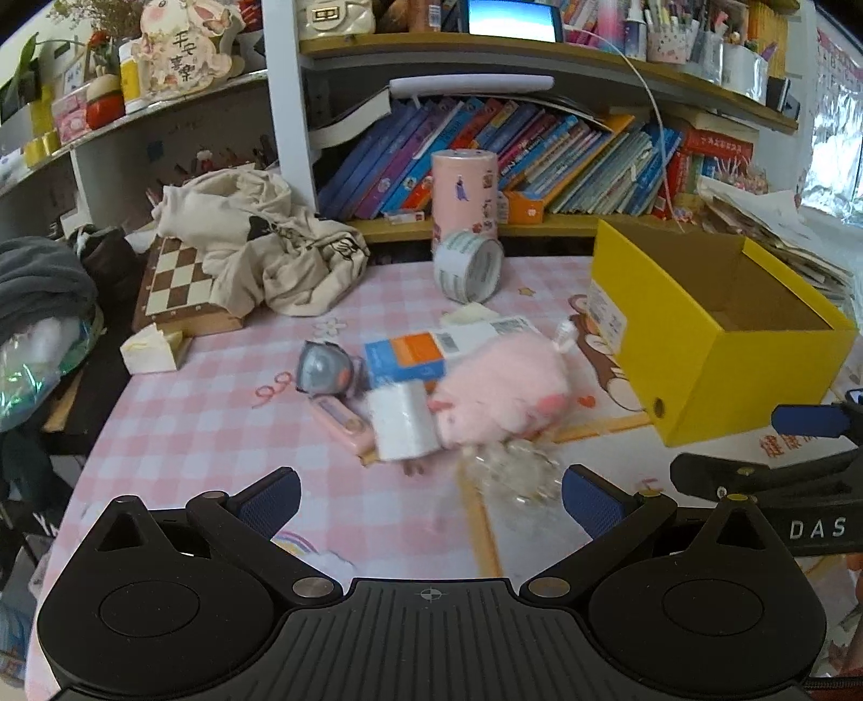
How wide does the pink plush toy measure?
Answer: 95mm
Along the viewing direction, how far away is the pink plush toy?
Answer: 262mm
